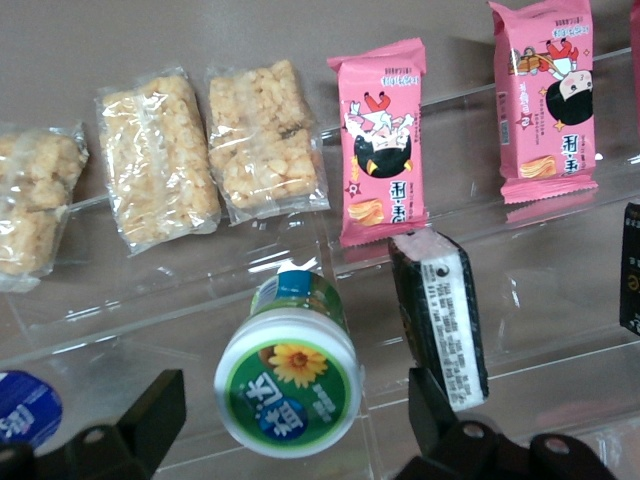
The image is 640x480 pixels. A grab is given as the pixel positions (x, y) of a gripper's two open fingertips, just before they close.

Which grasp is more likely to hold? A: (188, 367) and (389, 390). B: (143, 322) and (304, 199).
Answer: A

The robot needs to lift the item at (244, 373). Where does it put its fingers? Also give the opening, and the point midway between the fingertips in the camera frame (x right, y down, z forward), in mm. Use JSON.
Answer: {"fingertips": [[204, 344], [379, 365]], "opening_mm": 77, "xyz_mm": [-14, 50, 167]}

